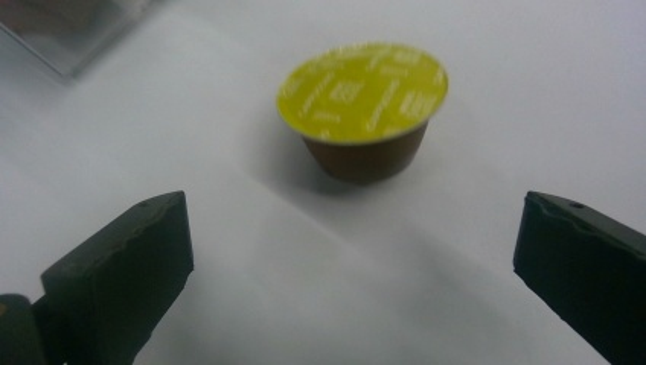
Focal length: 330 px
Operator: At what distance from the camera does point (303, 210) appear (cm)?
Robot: About 12.5 cm from the camera.
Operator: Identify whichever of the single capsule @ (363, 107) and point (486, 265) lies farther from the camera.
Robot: Farther: point (486, 265)
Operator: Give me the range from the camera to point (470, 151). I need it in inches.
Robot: I'd estimate 5.4 in.
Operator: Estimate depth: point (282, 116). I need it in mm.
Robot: About 99 mm from the camera.
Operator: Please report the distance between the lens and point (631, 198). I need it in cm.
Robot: Depth: 13.3 cm.
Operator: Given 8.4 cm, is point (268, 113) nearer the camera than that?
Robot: No.
